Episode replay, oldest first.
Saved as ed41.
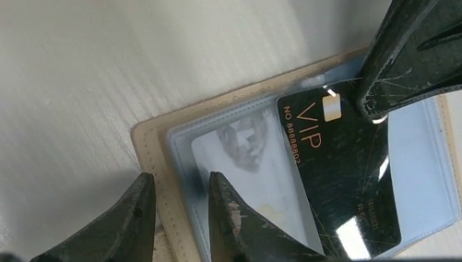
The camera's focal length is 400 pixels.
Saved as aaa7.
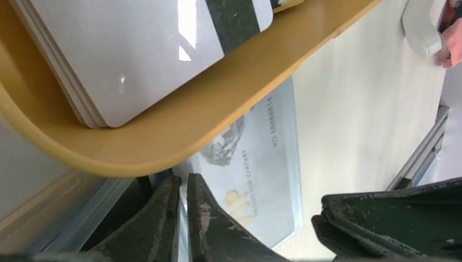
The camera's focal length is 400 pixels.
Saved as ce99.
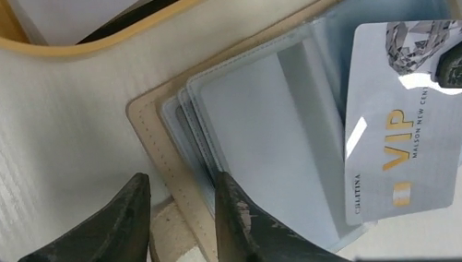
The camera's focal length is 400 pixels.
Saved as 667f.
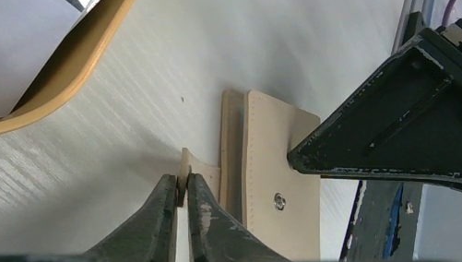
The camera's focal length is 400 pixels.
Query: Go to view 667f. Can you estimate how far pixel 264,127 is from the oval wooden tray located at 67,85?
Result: 4.8 in
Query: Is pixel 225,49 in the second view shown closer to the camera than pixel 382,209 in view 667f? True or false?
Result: true
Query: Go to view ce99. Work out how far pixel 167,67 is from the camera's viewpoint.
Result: 5.9 in
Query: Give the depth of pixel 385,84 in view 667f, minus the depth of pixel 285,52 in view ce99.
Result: 1.2 in
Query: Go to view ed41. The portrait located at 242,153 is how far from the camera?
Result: 6.3 in
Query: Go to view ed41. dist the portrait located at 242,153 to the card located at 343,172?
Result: 2.0 in
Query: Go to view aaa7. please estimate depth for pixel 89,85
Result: 3.4 in
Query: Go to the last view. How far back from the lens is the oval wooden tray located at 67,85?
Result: 3.6 in
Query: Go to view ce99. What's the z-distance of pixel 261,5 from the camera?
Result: 6.4 in
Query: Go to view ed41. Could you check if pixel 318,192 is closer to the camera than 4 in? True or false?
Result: false
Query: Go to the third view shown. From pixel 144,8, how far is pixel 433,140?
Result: 5.3 in
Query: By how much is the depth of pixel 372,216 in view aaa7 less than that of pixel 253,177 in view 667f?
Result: 1.8 in
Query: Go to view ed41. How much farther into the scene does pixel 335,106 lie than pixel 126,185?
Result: 1.3 in
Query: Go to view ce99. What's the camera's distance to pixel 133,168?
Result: 5.8 in
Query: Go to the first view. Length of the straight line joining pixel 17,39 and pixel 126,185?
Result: 2.5 in
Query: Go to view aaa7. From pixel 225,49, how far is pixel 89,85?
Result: 1.5 in
